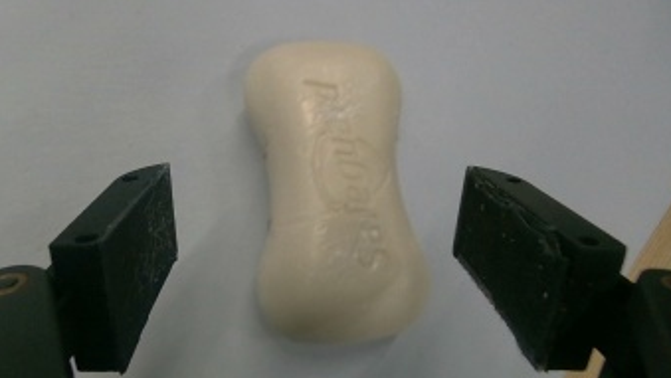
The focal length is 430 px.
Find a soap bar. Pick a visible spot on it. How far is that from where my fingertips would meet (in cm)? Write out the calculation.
Where the fingertips would meet: at (308, 185), depth ≈ 10.8 cm
Soap bar: at (343, 278), depth ≈ 11.6 cm
Ahead = object depth - fingertip depth = 11.6 - 10.8 = 0.8 cm
Right of the fingertips ≈ 1.0 cm
Down from the fingertips ≈ 2.5 cm
Distance = sqrt(ahead^2 + right^2 + down^2) = sqrt(0.8^2 + 1.0^2 + 2.5^2) = 2.8 cm
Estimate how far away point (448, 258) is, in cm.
15.5
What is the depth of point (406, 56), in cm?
16.9
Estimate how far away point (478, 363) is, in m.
0.15
